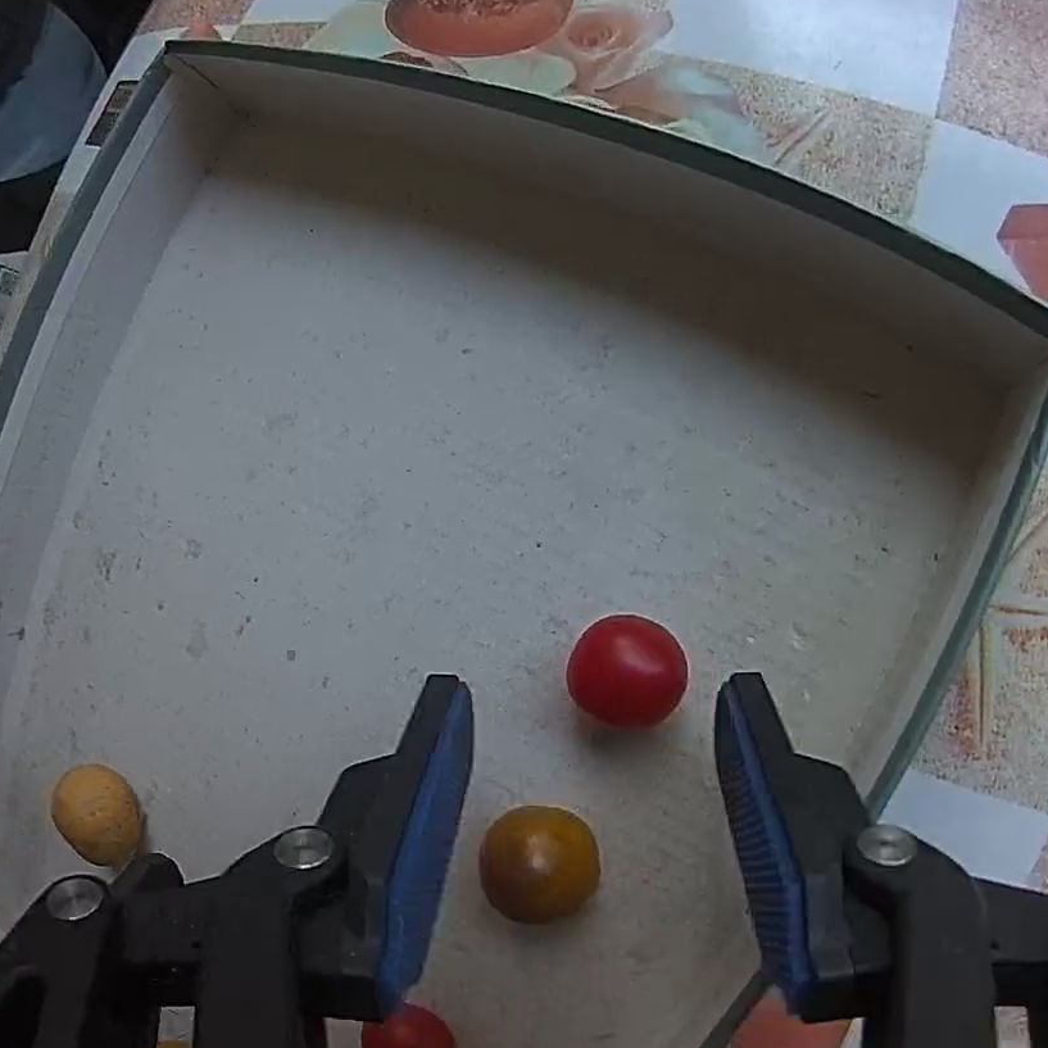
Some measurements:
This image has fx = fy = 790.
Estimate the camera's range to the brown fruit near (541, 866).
Approximately 12.6 cm
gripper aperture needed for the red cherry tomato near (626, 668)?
Approximately 2.0 cm
